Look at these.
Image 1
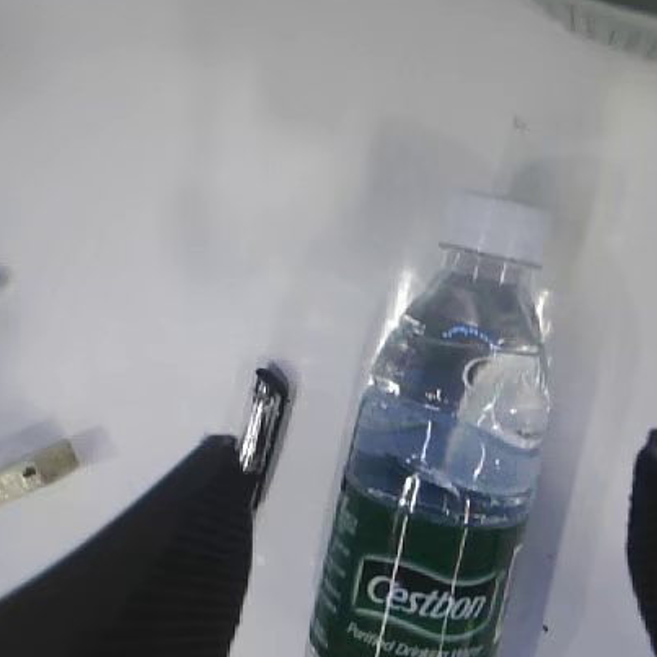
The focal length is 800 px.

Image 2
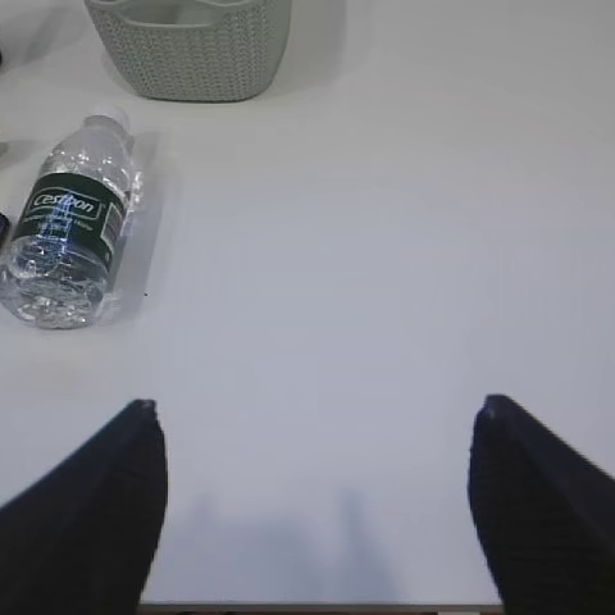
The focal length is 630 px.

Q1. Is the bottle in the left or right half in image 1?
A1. right

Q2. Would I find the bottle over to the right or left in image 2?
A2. left

